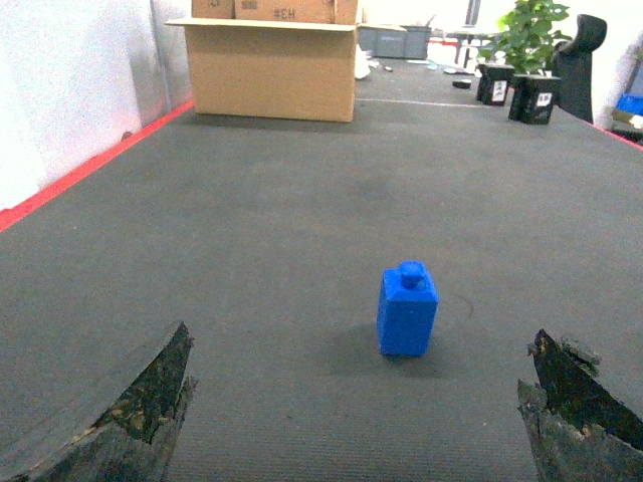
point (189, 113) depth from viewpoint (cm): 118.6
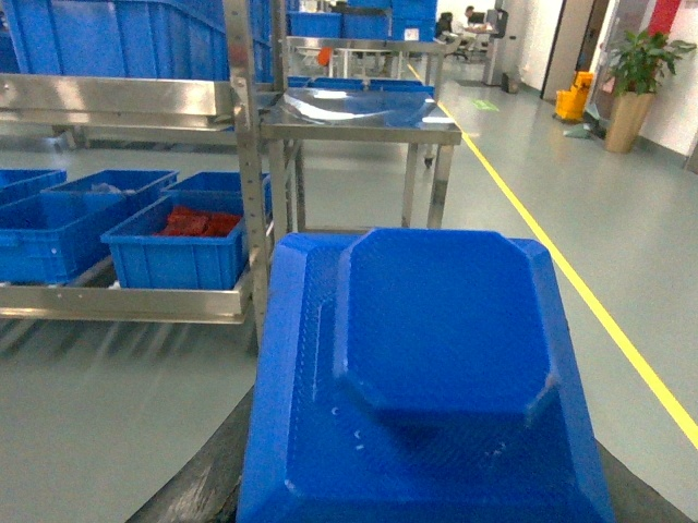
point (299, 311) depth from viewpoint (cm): 6.7
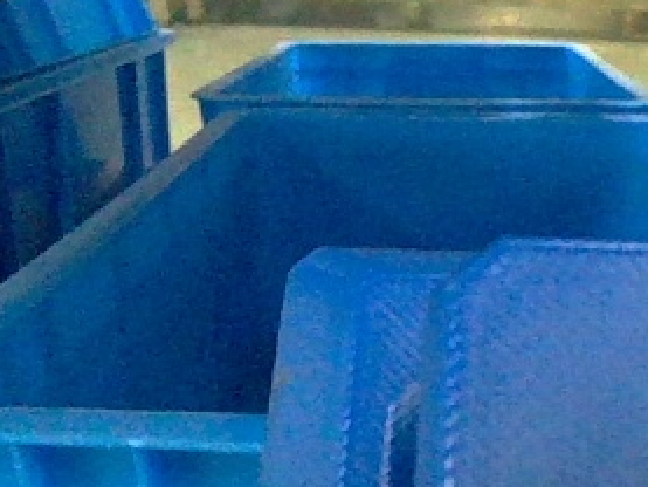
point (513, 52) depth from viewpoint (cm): 101.4
